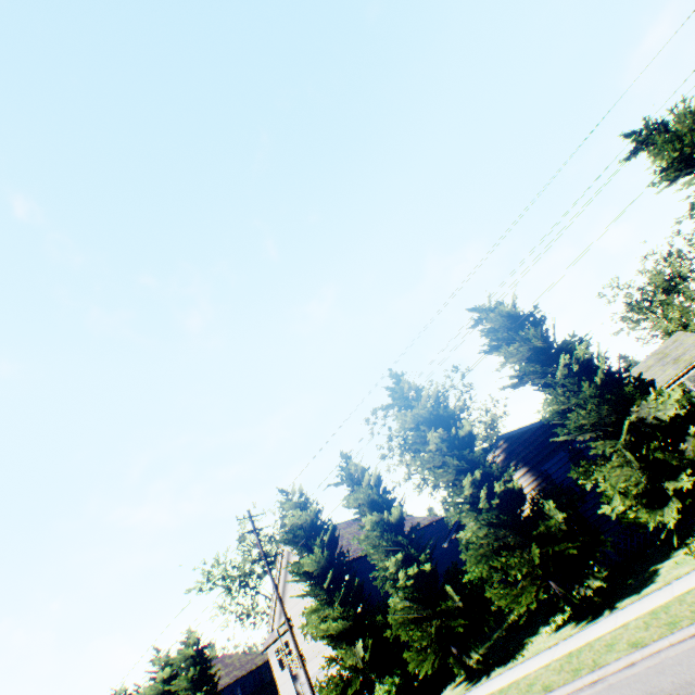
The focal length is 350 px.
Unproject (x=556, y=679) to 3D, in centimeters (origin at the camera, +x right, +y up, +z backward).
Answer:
(548, -870, -911)

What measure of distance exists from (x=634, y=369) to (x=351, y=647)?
26774 millimetres

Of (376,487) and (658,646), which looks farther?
(376,487)

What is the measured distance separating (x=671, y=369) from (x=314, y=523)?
2418 cm

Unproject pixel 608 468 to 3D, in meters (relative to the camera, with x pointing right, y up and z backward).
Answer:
(8.61, -3.99, -11.45)

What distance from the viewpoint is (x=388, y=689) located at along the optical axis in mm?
15047

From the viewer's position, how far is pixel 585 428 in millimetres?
12562

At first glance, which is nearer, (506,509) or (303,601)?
(506,509)

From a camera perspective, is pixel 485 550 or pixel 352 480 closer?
pixel 485 550

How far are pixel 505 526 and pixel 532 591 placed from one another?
2.08 m

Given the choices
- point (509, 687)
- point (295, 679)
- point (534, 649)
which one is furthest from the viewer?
point (295, 679)

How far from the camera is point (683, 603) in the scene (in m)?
8.30

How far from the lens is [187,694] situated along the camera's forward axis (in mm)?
26422

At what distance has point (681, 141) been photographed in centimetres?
1173

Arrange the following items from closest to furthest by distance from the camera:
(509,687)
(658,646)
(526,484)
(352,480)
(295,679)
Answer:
(658,646) < (509,687) < (526,484) < (352,480) < (295,679)

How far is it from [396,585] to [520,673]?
19.0 feet

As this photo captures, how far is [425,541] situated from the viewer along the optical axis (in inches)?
1256

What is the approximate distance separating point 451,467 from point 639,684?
7.98m

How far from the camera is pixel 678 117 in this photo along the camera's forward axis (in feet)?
37.1

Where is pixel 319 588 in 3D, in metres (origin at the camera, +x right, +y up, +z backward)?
(-1.50, -13.03, -18.83)

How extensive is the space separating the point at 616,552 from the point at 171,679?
120 feet

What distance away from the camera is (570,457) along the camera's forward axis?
52.5 feet

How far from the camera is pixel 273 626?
2872 cm
